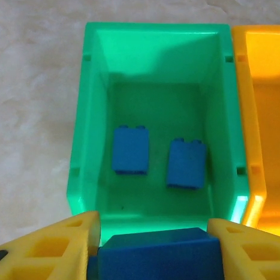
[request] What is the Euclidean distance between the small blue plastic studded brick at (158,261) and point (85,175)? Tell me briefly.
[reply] ~0.102 meters
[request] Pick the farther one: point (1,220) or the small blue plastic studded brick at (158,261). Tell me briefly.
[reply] Point (1,220) is more distant.
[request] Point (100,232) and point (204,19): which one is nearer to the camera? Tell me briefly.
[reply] point (100,232)
